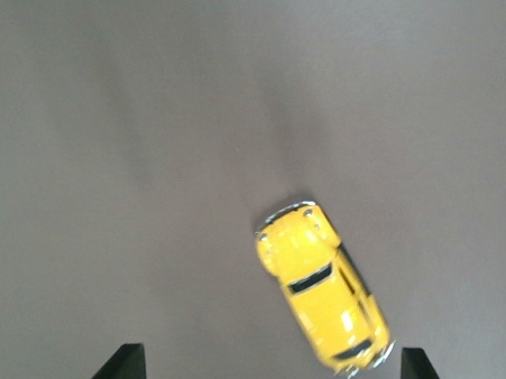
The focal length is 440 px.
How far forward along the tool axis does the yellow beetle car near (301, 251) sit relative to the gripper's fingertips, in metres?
Roughly 0.090 metres

